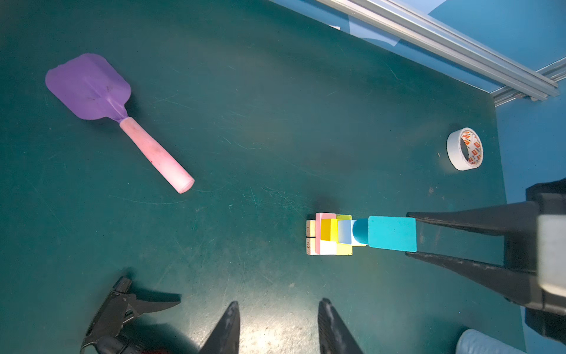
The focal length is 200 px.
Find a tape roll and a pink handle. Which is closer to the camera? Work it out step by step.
Tape roll: pixel (464, 148), depth ≈ 48.4 cm
Pink handle: pixel (162, 160), depth ≈ 24.5 cm
Depths: 24.5 < 48.4
Closer to the camera: pink handle
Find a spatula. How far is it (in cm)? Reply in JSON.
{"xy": [85, 83], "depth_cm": 23.4}
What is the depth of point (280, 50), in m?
0.353
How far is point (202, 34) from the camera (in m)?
0.308
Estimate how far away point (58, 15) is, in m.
0.251
